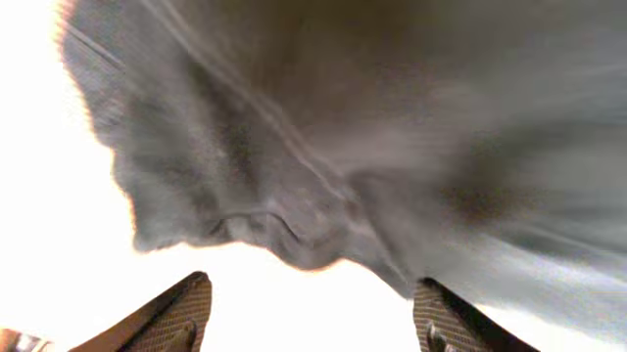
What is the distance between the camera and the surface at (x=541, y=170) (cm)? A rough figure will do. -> Looks like 9 cm.
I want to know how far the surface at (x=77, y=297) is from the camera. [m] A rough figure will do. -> 0.22 m.
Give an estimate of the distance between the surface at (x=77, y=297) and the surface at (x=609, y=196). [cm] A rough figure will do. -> Around 29 cm, point to point.
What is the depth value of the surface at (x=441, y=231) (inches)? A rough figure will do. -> I'd estimate 4 in.
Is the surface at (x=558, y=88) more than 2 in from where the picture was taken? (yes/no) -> Yes.
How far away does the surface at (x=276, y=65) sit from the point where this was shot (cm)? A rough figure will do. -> Looks like 9 cm.
